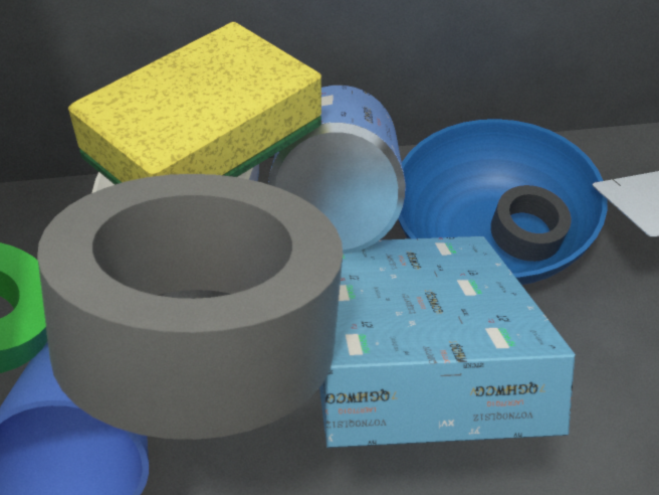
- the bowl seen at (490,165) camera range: 24.6 inches
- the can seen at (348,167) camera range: 18.7 inches
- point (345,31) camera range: 22.8 inches
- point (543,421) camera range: 14.8 inches
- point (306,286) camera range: 12.8 inches
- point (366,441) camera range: 14.7 inches
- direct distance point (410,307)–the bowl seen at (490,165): 9.2 inches
